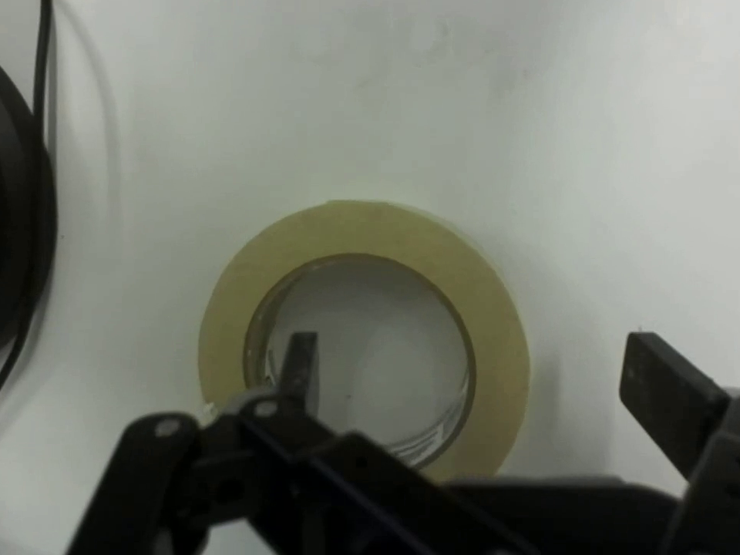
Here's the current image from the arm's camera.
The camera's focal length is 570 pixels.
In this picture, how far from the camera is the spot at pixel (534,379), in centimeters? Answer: 20.3 centimeters
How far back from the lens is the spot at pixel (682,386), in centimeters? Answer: 13.1 centimeters
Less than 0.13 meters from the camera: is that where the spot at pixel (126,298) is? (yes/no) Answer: no
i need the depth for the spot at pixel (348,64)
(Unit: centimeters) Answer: 19.7 centimeters
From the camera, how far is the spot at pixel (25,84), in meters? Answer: 0.224 meters
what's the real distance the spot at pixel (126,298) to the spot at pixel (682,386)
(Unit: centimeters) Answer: 19.9 centimeters
